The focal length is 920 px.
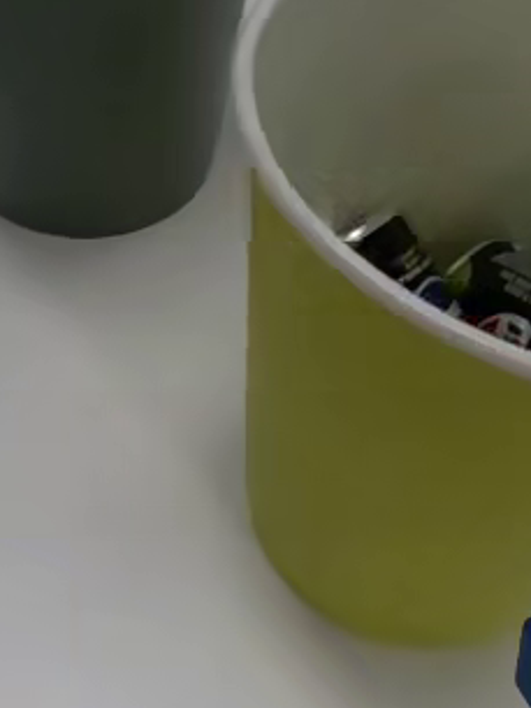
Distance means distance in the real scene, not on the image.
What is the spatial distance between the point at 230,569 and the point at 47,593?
8.1 cm

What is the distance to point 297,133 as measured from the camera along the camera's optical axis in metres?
0.338

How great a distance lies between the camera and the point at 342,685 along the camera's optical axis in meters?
0.378

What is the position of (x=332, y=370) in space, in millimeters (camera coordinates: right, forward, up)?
(18, 257, -5)

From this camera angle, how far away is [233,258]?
0.518m

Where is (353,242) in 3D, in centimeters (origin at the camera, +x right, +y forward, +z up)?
(3.4, 36.9, 4.4)

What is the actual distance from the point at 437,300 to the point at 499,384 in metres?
0.165

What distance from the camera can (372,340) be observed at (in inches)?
9.05

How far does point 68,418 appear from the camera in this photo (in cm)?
44.0

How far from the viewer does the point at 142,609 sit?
38.6 centimetres

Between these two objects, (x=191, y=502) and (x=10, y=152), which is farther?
(x=10, y=152)

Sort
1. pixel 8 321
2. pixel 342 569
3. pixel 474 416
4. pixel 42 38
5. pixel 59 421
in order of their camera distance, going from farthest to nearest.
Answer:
1. pixel 8 321
2. pixel 59 421
3. pixel 42 38
4. pixel 342 569
5. pixel 474 416

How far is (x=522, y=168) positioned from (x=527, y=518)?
7.23 inches

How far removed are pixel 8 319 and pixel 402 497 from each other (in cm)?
26.9

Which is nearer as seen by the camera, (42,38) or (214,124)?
(42,38)

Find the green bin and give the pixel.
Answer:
[481, 321]

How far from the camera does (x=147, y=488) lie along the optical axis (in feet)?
1.388

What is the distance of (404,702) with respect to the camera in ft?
1.240
